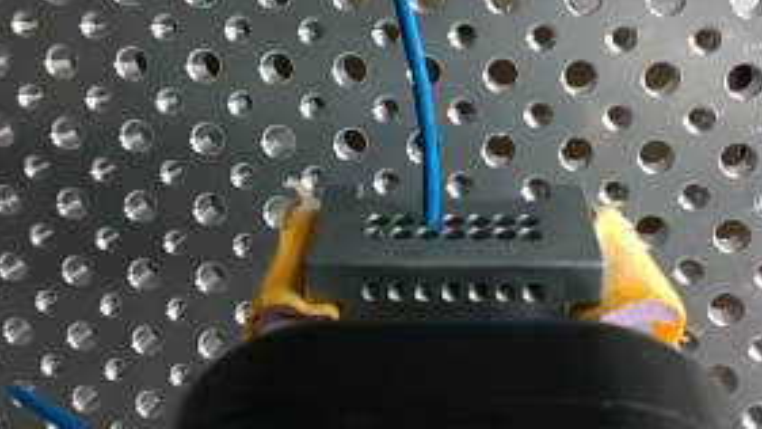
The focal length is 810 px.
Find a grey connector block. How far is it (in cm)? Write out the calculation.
Position in the image: (505, 264)
Opposite edges: (310, 252), (600, 252)
Size in pixels = 600 - 310 = 290 px
Real size ~ 4.1 cm
Distance from the camera = focal length * real size / size in pixels = 810 * 4.1 / 290 = 11.5 cm
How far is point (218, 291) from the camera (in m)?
0.232
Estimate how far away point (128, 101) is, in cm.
22.5
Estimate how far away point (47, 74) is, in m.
0.226
